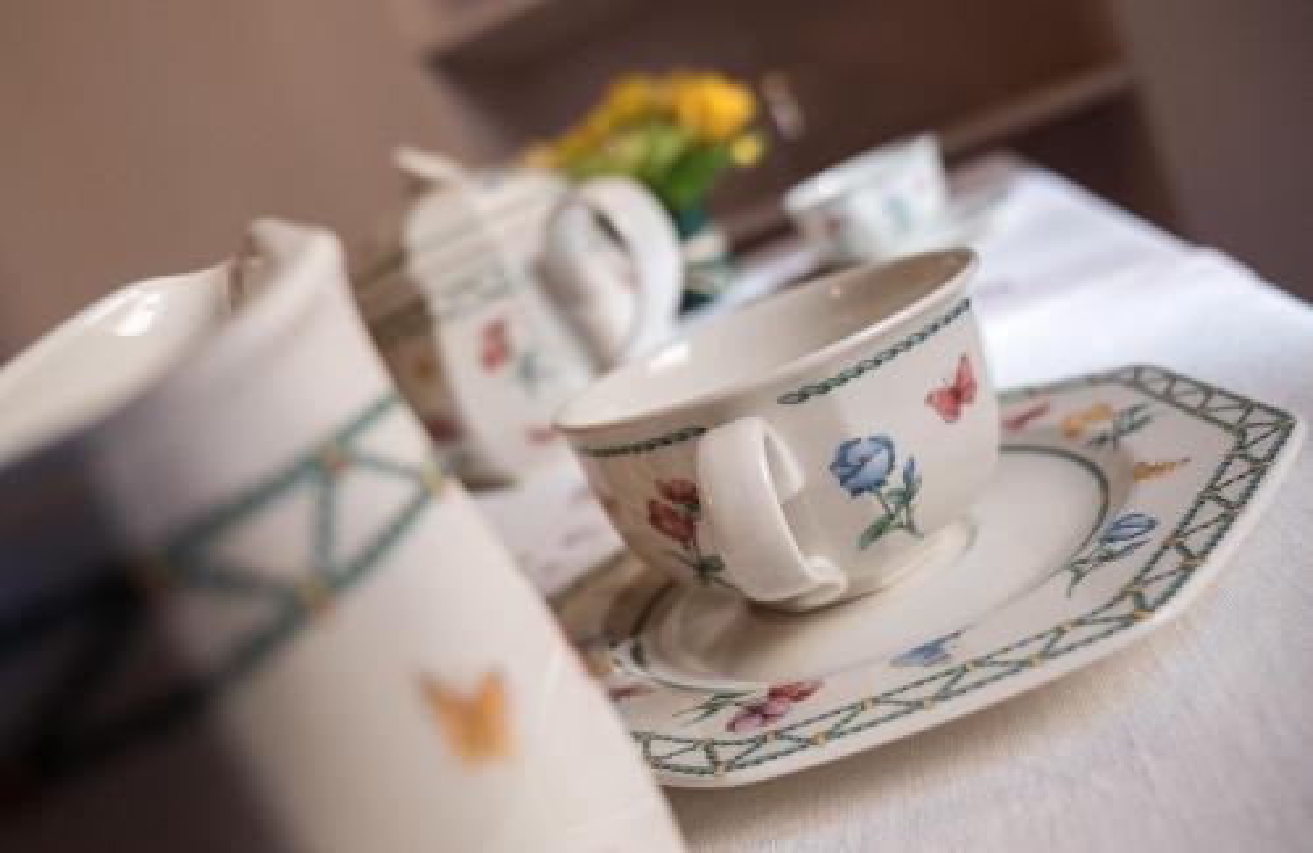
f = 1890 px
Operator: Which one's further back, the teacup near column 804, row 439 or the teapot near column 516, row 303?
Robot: the teapot
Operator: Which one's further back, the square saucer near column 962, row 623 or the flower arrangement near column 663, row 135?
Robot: the flower arrangement
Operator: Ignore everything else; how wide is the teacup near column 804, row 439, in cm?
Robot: 9.1 centimeters
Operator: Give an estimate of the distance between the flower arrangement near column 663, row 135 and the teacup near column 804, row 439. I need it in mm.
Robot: 642 millimeters
